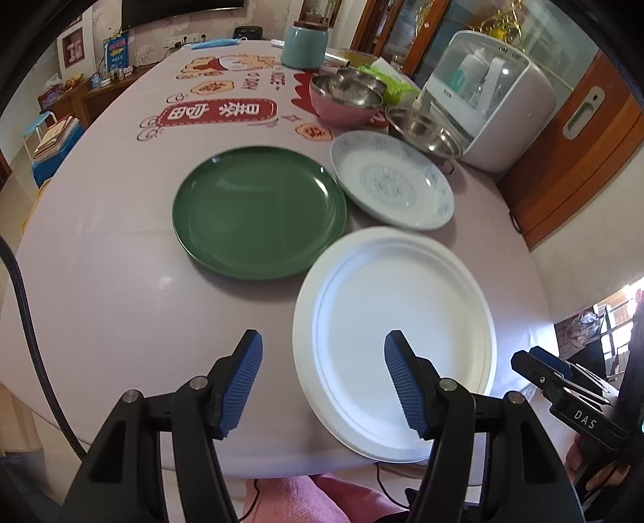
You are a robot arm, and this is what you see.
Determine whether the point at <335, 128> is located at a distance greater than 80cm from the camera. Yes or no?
No.
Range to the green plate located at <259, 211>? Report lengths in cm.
24.0
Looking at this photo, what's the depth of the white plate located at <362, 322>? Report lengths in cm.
21.5
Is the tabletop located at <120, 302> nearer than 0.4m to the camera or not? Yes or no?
Yes.
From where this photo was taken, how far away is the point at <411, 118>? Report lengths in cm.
37.3
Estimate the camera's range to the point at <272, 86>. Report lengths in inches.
15.6
